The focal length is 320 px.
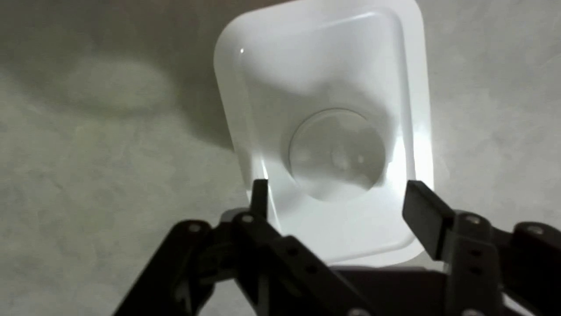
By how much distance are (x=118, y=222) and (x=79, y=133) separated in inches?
4.33

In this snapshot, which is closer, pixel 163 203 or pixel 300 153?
pixel 300 153

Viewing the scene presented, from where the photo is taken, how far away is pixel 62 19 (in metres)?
0.300

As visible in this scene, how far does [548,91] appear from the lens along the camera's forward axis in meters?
0.333

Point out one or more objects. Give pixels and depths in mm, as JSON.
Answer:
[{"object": "round button", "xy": [338, 156], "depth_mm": 174}]

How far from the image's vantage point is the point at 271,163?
19.0cm

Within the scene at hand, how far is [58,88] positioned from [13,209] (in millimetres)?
158

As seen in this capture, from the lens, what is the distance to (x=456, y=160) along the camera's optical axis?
1.170 feet

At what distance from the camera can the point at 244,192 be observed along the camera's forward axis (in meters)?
0.364

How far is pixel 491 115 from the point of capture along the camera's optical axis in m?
0.340

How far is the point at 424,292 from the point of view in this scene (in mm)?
87

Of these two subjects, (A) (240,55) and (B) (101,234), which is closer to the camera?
(A) (240,55)

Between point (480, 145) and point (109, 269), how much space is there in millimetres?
457

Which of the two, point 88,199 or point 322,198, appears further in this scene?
point 88,199

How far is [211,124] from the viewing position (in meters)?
0.336

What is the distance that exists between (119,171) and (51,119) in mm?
84

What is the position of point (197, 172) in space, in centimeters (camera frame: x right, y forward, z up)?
(-9.3, 35.5, -1.4)

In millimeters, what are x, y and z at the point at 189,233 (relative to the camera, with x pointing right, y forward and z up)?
(-31, 108, -25)
